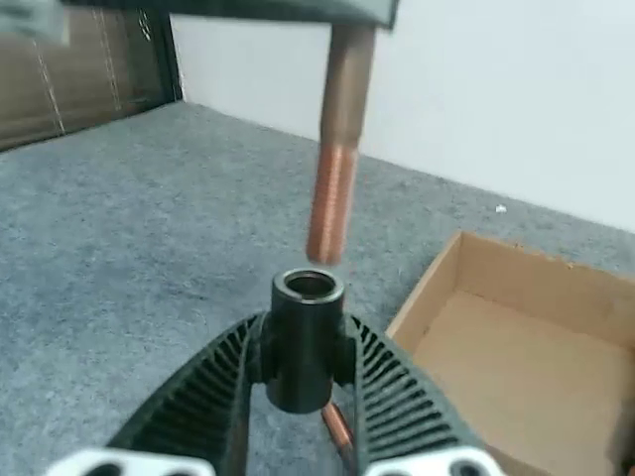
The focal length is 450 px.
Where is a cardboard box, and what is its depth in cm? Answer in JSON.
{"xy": [523, 334], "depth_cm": 30.0}
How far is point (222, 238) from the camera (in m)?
0.404
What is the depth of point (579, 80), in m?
0.389
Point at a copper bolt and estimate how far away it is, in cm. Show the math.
Location: (351, 52)
Opposite edges: (324, 264), (354, 26)
Span in pixels = √((354 - 324)² + (264 - 26)²) = 240 px
Real span ≈ 5.4 cm
Distance = focal length × real span / span in pixels = 450 × 5.4 / 240 = 10.1 cm
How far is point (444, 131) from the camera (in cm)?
48.4
